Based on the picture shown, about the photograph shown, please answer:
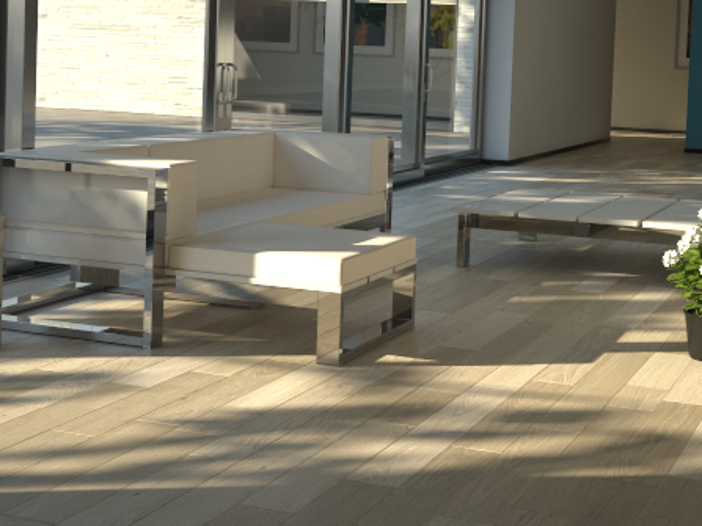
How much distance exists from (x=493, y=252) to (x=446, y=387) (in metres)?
3.12

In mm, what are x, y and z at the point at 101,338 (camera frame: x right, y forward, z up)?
(-900, 5098, -267)

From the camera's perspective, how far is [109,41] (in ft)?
22.4

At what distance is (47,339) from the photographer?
5.12 m

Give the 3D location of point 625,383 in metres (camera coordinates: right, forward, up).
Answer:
(0.93, 4.75, -0.41)

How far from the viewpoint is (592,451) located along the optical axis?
3948mm

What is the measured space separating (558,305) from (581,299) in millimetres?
219

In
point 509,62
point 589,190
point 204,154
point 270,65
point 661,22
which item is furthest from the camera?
point 661,22

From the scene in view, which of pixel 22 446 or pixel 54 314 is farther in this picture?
pixel 54 314

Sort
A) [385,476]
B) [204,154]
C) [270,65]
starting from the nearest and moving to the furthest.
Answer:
1. [385,476]
2. [204,154]
3. [270,65]

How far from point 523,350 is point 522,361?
0.18 meters

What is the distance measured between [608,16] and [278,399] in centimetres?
1348

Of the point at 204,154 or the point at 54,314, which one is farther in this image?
the point at 204,154

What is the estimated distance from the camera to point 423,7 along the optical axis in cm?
1127

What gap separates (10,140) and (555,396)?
9.55 feet

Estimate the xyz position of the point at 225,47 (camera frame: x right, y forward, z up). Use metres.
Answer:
(-0.72, 7.88, 1.23)

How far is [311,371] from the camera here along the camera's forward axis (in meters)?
4.77

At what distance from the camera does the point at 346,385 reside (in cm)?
460

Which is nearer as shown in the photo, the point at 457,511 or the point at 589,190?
the point at 457,511

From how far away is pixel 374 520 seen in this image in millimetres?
3333

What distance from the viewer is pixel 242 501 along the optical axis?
135 inches

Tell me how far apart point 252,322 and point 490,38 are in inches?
322

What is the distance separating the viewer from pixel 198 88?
7.73 m
